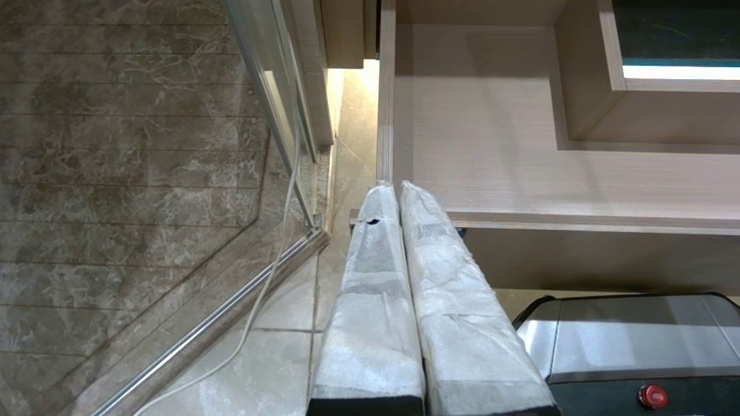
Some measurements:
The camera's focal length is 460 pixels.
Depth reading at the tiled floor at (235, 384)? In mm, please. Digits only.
720
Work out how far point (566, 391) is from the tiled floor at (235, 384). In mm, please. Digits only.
491
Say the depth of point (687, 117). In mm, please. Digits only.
583
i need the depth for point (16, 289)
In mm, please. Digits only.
739
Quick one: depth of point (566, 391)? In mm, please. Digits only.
528
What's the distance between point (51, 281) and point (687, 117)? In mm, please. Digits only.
976
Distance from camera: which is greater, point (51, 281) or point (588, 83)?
point (51, 281)
